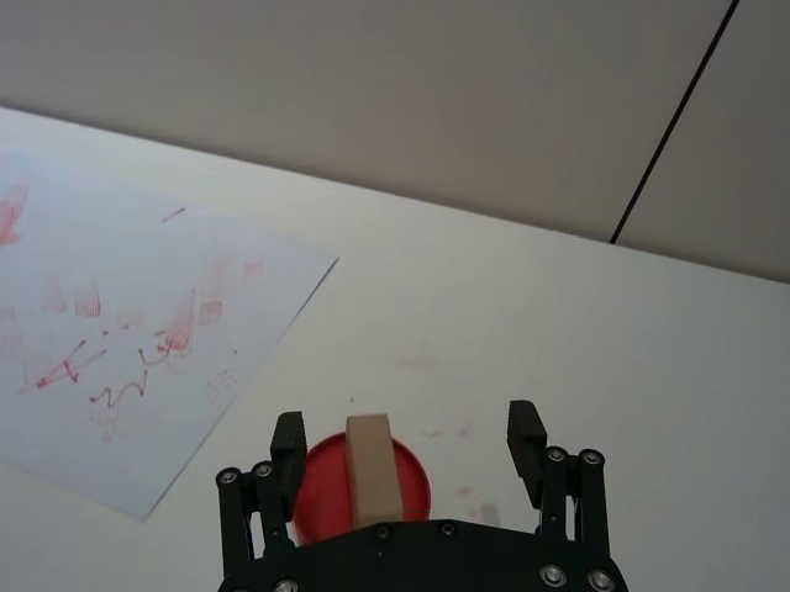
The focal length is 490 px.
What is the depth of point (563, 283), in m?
0.350
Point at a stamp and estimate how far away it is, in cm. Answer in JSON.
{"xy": [372, 465], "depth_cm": 18.8}
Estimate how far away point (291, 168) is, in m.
0.454
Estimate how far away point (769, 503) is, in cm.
26.6
